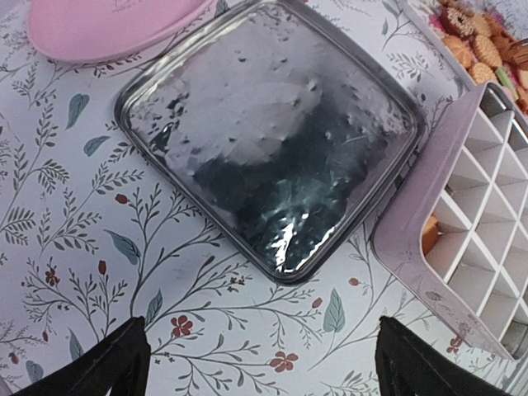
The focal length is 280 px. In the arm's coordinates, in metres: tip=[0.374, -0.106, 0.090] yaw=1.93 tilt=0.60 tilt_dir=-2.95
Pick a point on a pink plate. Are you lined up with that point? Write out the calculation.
Pink plate: pixel (72, 30)
Where the gripper would land if it went straight down: (247, 291)
Gap right in the image ≈ -0.162 m
Gap up in the image ≈ 0.211 m
Image right, in the arm's axes = (cos(yaw), sin(yaw)) = (cos(1.93), sin(1.93)) = (-0.352, 0.936)
Image up, in the arm's axes = (-sin(yaw), cos(yaw)) = (-0.936, -0.352)
Move = gap right × image right + gap up × image up = -0.162 × (-0.352, 0.936) + 0.211 × (-0.936, -0.352) = (-0.140, -0.226) m
Target = tip + move = (0.374, -0.106) + (-0.140, -0.226) = (0.234, -0.332) m
Distance to move = √((-0.140)² + (-0.226)²) = 0.266 m
Lined up (within 0.02 m)? 0.266 ≥ 0.02, so no
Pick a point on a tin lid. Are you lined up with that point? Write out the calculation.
Tin lid: pixel (266, 115)
Where the gripper would land if it went straight down: (247, 291)
Gap right in the image ≈ 0.014 m
Gap up in the image ≈ 0.122 m
Image right, in the arm's axes = (cos(yaw), sin(yaw)) = (cos(1.93), sin(1.93)) = (-0.352, 0.936)
Image up, in the arm's axes = (-sin(yaw), cos(yaw)) = (-0.936, -0.352)
Move = gap right × image right + gap up × image up = 0.014 × (-0.352, 0.936) + 0.122 × (-0.936, -0.352) = (-0.119, -0.030) m
Target = tip + move = (0.374, -0.106) + (-0.119, -0.030) = (0.255, -0.136) m
Distance to move = √((-0.119)² + (-0.030)²) = 0.123 m
Lined up (within 0.02 m)? 0.123 ≥ 0.02, so no
